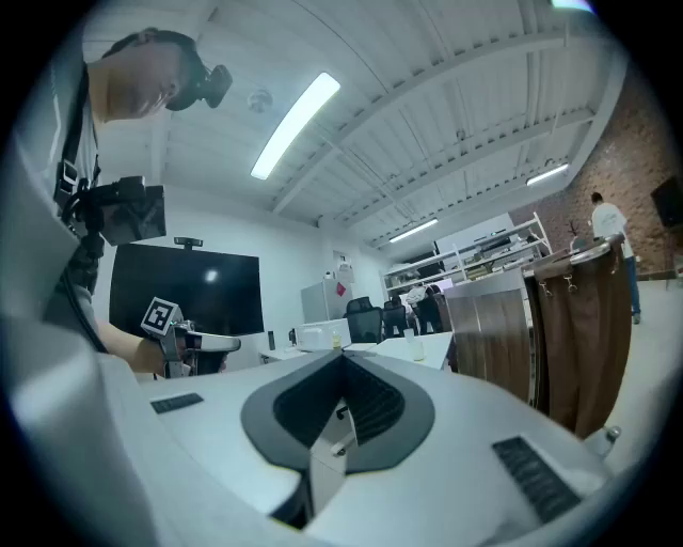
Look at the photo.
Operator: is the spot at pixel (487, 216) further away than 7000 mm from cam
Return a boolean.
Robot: false
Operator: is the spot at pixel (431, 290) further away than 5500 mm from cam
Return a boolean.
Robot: false
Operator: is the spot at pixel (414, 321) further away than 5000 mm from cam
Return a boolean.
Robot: false
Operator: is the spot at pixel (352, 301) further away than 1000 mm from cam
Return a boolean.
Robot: true
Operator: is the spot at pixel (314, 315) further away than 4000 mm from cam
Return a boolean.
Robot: false
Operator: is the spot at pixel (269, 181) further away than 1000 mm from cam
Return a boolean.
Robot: true
